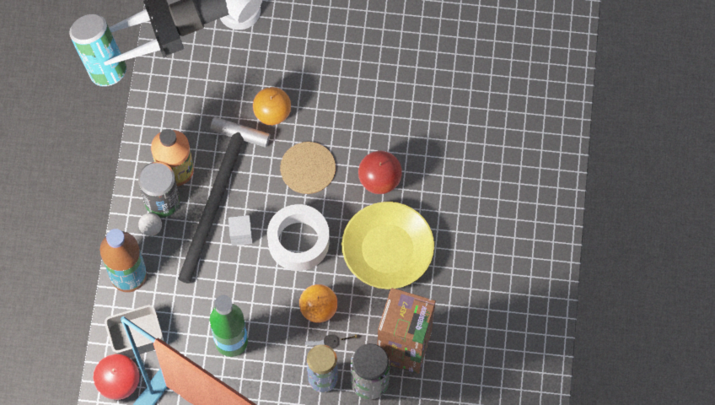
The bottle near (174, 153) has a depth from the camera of 11 feet.
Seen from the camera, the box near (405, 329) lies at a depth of 11 feet.
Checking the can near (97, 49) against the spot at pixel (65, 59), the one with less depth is the can near (97, 49).
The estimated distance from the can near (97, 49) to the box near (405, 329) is 2 feet.
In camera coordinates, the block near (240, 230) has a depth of 11 feet.
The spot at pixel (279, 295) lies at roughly 12 feet from the camera.
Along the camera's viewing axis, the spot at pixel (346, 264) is 11 feet out.
